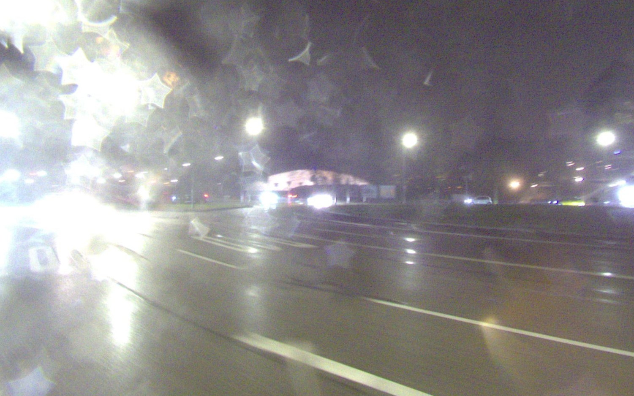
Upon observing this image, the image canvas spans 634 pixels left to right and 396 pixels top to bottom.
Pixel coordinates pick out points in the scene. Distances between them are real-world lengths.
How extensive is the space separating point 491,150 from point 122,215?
61103 millimetres

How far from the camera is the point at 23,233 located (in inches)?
576

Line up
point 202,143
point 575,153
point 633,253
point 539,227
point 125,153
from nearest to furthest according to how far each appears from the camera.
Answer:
point 633,253, point 539,227, point 202,143, point 125,153, point 575,153

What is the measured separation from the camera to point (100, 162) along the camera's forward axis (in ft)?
119

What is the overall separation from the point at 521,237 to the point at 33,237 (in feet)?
49.8

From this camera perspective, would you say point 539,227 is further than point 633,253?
Yes

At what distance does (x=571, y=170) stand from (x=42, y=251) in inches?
2900

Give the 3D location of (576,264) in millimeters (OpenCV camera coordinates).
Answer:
(4943, 1231, 8559)

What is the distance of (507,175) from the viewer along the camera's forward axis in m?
68.0

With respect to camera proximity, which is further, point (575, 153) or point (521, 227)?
point (575, 153)

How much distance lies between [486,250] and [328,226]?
736cm

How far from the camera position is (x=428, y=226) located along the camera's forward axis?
54.2ft

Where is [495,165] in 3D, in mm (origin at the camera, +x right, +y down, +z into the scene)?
(28799, -5226, 70949)

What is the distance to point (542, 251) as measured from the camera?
10178mm

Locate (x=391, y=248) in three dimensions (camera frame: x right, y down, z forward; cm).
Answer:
(181, 121, 1066)

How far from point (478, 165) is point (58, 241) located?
220 feet

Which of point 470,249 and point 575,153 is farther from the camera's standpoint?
point 575,153

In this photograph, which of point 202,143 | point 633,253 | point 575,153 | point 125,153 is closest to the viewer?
point 633,253

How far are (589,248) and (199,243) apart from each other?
9.98 m

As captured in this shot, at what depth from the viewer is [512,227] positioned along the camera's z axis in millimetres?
14706

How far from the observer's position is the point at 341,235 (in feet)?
45.4

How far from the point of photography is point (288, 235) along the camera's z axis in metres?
13.7

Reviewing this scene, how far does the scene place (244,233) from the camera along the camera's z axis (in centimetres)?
1433
